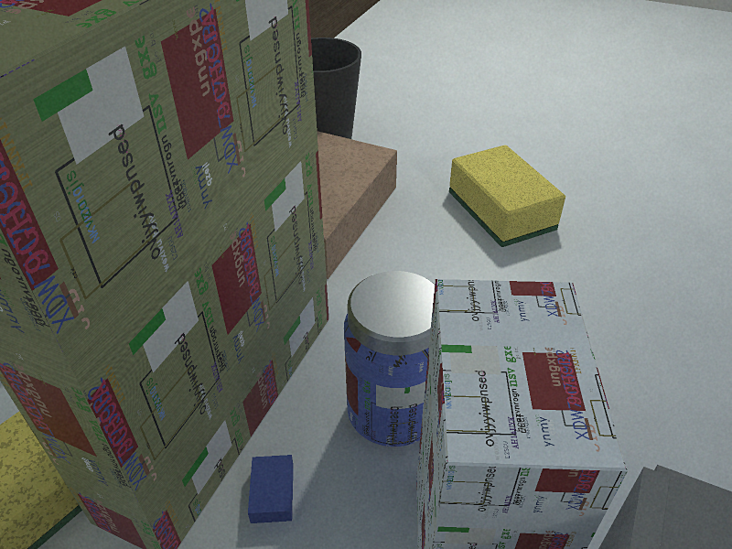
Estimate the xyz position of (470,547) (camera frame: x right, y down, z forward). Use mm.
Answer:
(43, 111, 259)

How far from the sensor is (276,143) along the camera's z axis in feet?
1.14

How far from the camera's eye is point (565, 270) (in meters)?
0.55

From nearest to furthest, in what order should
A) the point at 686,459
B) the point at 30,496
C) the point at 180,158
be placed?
the point at 180,158, the point at 30,496, the point at 686,459

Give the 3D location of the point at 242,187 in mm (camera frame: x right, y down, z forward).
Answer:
(-63, -45, 326)

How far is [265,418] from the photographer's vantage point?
43.5 cm

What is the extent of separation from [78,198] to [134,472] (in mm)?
147

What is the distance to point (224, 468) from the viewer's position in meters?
0.40

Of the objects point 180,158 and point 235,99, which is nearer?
point 180,158

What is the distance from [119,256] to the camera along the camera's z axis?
0.25m

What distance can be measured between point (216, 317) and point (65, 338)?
10.5cm

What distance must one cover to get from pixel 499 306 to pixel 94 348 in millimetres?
167

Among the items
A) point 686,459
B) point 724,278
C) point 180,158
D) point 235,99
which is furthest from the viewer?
point 724,278

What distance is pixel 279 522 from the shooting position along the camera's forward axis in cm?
38.1

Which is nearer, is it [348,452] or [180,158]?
[180,158]

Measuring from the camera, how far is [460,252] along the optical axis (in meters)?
0.56

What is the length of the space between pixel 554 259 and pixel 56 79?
1.455 feet

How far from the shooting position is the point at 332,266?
538 millimetres

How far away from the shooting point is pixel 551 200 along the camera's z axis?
1.819 ft

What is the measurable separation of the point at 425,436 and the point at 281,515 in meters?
0.11

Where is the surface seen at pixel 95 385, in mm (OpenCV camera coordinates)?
(-111, 46, 261)

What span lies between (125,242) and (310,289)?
0.20 metres

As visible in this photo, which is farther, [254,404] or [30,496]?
[254,404]
